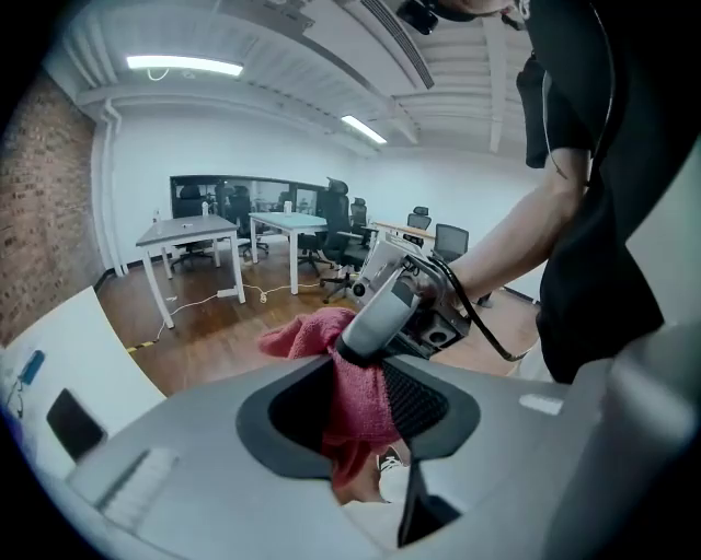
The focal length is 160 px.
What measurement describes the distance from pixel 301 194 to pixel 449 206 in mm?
3404

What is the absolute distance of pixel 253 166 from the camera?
8.483ft

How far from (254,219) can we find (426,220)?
116.77 inches

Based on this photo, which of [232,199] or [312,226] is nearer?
[312,226]

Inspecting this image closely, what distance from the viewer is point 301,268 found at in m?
2.424

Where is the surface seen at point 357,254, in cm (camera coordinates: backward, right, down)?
(-159.3, 4.7, -19.4)

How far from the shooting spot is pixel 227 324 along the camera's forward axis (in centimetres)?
117.8

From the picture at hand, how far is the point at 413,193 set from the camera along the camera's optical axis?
3469 mm

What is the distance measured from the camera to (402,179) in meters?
3.533

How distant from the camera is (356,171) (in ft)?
13.684

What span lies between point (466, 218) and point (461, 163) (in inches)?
46.11

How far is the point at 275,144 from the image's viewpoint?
2.635m

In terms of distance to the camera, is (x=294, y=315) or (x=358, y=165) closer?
(x=294, y=315)

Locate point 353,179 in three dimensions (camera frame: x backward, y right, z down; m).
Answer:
(-4.293, 0.012, -2.657)

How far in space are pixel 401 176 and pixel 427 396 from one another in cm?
435.7

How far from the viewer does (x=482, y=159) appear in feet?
7.898

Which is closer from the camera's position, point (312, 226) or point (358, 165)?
point (312, 226)

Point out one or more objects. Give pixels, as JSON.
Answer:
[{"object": "red cloth", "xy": [322, 330]}, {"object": "white table", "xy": [76, 351]}, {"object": "black phone", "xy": [67, 421]}]
